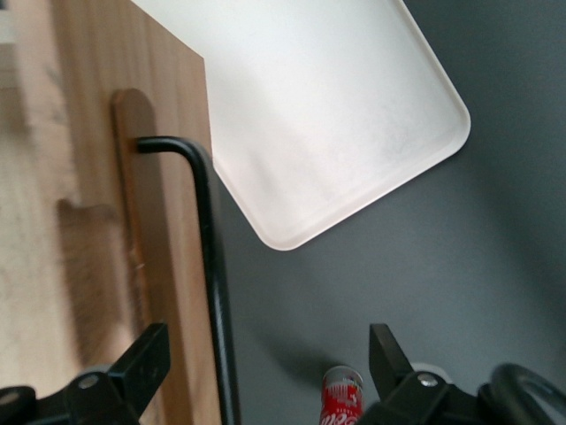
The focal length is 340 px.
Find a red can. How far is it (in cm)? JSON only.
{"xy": [341, 397], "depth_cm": 39.5}
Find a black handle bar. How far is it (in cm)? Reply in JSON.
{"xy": [215, 300], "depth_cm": 14.8}
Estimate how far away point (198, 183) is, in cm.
14.7
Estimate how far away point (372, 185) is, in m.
0.39
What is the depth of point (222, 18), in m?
0.38
